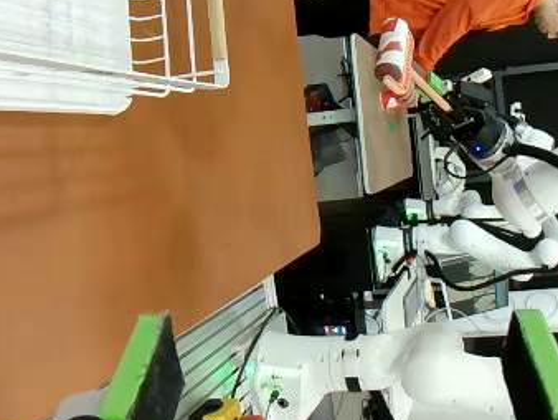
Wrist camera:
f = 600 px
depth of the spot at pixel (45, 372)
Use centimeters.
About 50.5cm.
The spot at pixel (33, 333) and the spot at pixel (45, 372): distance? Use centimeters.
About 3.9cm.
Which is farther away in this picture, the spot at pixel (309, 190) or the spot at pixel (154, 172)?
The spot at pixel (309, 190).
how far is the spot at pixel (517, 50) from the spot at pixel (154, 172) in real life
Use centimeters.
About 313.0cm.
i need the depth for the spot at pixel (33, 333)
Use centimeters.
About 49.9cm.
If I'm looking through this camera, how far away is the spot at pixel (517, 50)? Use centimeters.
About 327.5cm.
For this image, determine the depth of the spot at pixel (246, 367). Use centimeters.
About 107.8cm.
What's the 3D distance the spot at pixel (246, 367) to the spot at pixel (364, 75)? Use centimeters.
About 138.3cm.
